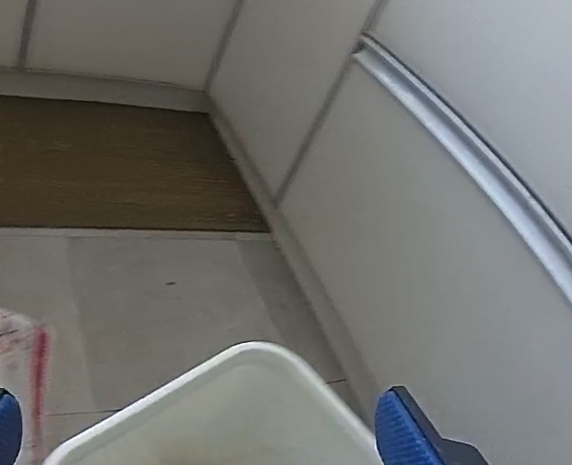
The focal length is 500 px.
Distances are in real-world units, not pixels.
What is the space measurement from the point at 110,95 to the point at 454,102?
72.8 cm

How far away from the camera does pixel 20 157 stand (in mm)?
780

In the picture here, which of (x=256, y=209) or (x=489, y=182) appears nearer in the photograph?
(x=489, y=182)

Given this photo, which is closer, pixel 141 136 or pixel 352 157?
pixel 352 157

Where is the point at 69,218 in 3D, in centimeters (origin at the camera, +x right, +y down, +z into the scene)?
(-33.4, -2.4, 73.1)

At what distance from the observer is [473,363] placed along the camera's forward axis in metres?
0.497

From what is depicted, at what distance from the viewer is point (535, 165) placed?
0.448 m

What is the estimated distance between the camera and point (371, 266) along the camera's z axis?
0.640m

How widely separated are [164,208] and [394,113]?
427 mm

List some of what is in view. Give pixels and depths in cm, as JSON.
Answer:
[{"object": "woven mat", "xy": [79, 161], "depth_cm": 84.1}, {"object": "white bin", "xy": [119, 449], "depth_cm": 28.3}]

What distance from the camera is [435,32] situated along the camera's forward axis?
1.803ft

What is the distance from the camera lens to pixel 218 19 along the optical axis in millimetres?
950

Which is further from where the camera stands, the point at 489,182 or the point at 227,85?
the point at 227,85

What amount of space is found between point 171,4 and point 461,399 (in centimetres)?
82.8

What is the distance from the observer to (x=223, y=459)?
17.19 inches

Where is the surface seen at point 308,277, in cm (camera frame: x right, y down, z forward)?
(3.6, 7.2, 80.5)

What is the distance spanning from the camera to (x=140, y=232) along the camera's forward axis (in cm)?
77.7

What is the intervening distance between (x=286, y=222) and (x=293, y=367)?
454 mm
